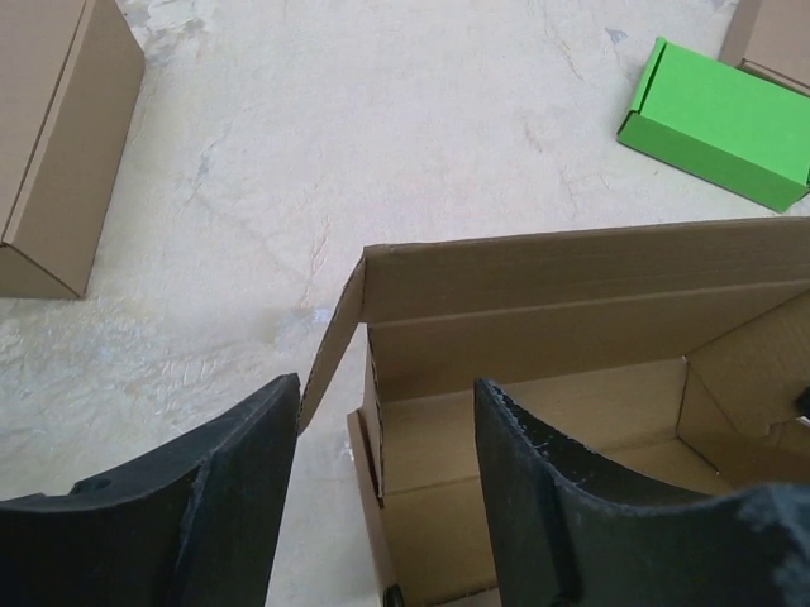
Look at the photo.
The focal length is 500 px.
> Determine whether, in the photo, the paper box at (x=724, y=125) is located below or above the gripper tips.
Above.
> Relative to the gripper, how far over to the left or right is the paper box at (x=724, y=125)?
221 mm right.
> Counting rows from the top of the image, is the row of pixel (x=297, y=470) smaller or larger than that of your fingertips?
Larger.
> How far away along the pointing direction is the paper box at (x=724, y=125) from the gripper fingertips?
About 230 mm.
